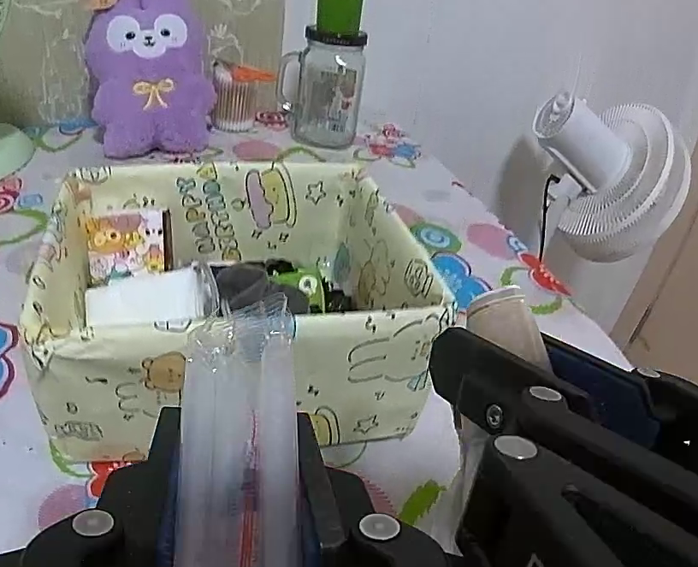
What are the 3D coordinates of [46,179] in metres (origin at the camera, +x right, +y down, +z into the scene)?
(-0.305, -0.110, 0.468)

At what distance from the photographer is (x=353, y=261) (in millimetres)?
346

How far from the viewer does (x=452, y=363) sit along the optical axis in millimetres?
134

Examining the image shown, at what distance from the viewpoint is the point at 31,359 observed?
0.18 m

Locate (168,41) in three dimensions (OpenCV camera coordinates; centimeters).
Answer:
(-18.7, -27.0, 51.2)

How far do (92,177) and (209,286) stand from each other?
0.11 m

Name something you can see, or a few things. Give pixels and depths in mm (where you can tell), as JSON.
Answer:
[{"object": "yellow fabric basket", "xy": [121, 389], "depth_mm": 204}, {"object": "purple plush toy", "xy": [150, 67], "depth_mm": 501}, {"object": "cotton-swab cup", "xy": [238, 96], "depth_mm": 595}, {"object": "green lid", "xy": [340, 13], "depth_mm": 531}, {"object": "clear plastic packet", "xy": [238, 545]}]

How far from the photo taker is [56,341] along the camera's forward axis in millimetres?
179

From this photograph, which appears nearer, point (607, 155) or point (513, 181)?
point (607, 155)

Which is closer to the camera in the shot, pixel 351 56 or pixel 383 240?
pixel 383 240

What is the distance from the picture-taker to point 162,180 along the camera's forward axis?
0.31m

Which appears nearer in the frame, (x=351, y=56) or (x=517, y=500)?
(x=517, y=500)

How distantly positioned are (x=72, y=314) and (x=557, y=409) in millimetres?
235

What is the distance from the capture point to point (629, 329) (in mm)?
1358

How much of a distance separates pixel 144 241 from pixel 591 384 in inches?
10.02

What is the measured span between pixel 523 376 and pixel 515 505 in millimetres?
47

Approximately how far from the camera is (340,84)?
577 millimetres

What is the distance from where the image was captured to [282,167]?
332 millimetres
